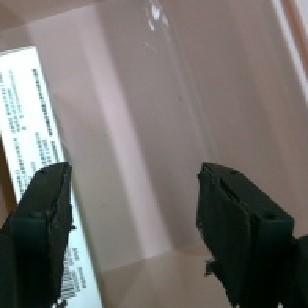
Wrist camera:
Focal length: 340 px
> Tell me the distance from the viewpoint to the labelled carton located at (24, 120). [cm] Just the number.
16.5
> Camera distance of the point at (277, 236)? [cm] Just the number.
7.4
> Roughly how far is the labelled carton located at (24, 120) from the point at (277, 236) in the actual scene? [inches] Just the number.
5.2
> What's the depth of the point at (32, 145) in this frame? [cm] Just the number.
16.5
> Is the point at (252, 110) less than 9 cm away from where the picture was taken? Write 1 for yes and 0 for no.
0
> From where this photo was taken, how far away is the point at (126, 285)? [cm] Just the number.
21.4
